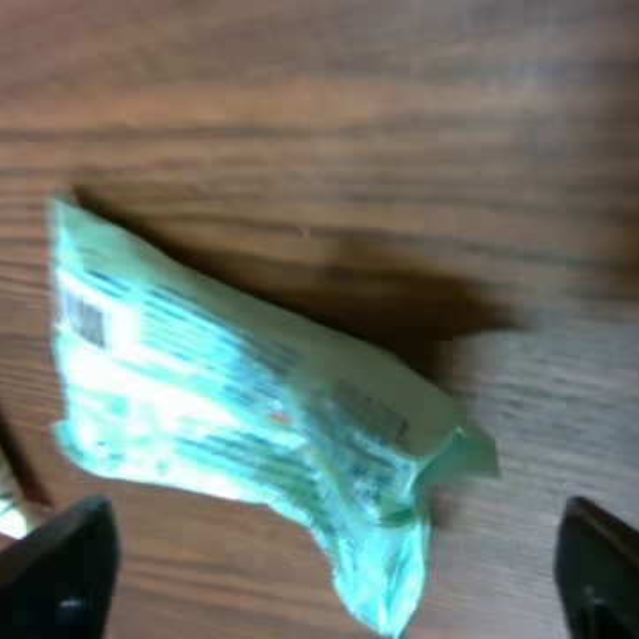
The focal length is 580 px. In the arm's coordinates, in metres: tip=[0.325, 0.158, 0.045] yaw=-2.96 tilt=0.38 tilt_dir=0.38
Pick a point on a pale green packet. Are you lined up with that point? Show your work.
Pale green packet: pixel (238, 405)
Where the gripper would land: (380, 434)
Error right in the image ≈ -0.036 m
Error up in the image ≈ -0.006 m, ignoring height (the point only appears above the landing spot because of the viewpoint)
Image right, in the arm's axes = (cos(yaw), sin(yaw)) = (cos(-2.96), sin(-2.96)) = (-0.984, -0.181)
Image up, in the arm's axes = (-sin(yaw), cos(yaw)) = (0.181, -0.984)
Move = error right × image right + error up × image up = -0.036 × (-0.984, -0.181) + (-0.006) × (0.181, -0.984) = (0.034, 0.012) m
Goal = tip + move = (0.325, 0.158) + (0.034, 0.012) = (0.359, 0.170) m
Distance to move = √(0.034² + 0.012²) = 0.036 m
Lined up (within 0.02 m)? 0.036 ≥ 0.02, so no
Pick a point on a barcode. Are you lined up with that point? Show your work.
Barcode: pixel (87, 320)
Where the gripper would land: (380, 434)
Error right in the image ≈ -0.078 m
Error up in the image ≈ 0.007 m
Image right, in the arm's axes = (cos(yaw), sin(yaw)) = (cos(-2.96), sin(-2.96)) = (-0.984, -0.181)
Image up, in the arm's axes = (-sin(yaw), cos(yaw)) = (0.181, -0.984)
Move = error right × image right + error up × image up = -0.078 × (-0.984, -0.181) + 0.007 × (0.181, -0.984) = (0.078, 0.007) m
Goal = tip + move = (0.325, 0.158) + (0.078, 0.007) = (0.403, 0.165) m
Distance to move = √(0.078² + 0.007²) = 0.078 m
Lined up (within 0.02 m)? 0.078 ≥ 0.02, so no
